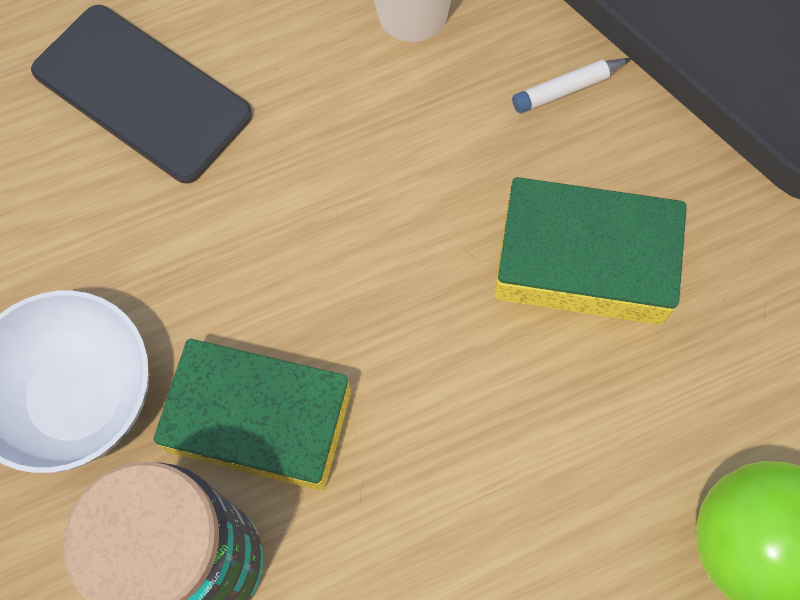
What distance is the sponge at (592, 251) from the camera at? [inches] 23.1 inches
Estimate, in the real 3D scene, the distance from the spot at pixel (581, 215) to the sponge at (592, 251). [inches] 1.0 inches
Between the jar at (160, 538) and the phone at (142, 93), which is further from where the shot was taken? the phone
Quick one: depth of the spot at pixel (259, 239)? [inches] 25.0 inches
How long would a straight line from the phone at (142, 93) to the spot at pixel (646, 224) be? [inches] 13.7 inches
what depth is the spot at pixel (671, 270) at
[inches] 22.9 inches
